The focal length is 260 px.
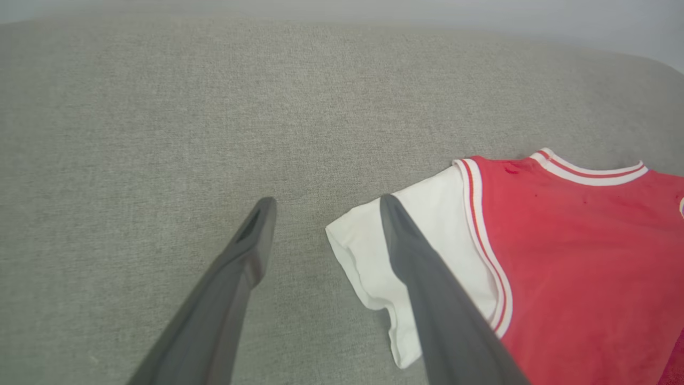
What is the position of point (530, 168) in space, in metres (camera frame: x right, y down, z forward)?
(0.175, -0.015, 0.237)

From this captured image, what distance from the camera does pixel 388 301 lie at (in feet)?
0.582

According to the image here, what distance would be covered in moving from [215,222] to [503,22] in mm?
559

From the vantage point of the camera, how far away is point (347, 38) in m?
0.273

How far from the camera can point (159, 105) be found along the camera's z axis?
0.203m

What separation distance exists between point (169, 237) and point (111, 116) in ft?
0.355

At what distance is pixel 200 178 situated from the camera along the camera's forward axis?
0.614 feet

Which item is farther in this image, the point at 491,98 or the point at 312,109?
the point at 491,98

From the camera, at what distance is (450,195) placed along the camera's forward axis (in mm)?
215

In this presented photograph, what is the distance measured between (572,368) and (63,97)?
1.435ft

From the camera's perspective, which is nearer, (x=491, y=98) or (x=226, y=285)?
(x=226, y=285)

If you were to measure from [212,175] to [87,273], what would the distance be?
0.095 meters

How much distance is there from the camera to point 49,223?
0.160 meters

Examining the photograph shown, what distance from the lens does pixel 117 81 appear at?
0.206 meters

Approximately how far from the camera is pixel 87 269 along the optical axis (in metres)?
0.155

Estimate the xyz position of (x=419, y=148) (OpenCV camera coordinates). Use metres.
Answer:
(0.070, -0.032, 0.231)

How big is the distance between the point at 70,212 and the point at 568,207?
1.296 feet

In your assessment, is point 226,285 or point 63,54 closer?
point 226,285

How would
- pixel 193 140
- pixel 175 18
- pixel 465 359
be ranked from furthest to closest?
pixel 175 18, pixel 193 140, pixel 465 359

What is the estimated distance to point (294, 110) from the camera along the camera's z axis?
0.732 ft

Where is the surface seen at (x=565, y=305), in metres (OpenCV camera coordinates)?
(0.178, 0.096, 0.199)

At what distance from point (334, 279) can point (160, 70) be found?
0.729ft

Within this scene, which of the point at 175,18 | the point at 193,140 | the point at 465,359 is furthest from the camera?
the point at 175,18
